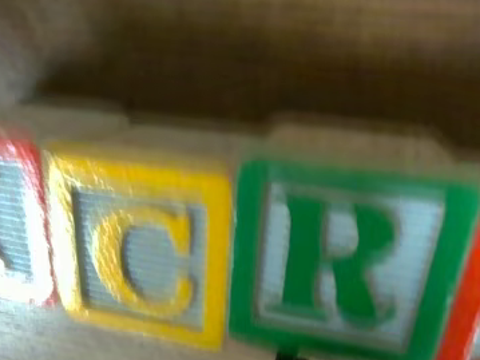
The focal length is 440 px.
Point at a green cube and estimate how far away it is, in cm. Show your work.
Position in the image: (352, 237)
Edges: (234, 247), (457, 278)
Size in the image = sqrt((457 - 234)^2 + (278 - 247)^2) = 225 px
True size: about 2.9 cm
Distance = focal length * true size / size in the image = 440 * 2.9 / 225 = 5.7 cm
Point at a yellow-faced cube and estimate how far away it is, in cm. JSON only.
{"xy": [141, 214], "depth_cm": 6.6}
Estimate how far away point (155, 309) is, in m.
0.072
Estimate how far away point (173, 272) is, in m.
0.068
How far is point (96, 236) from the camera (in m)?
0.070
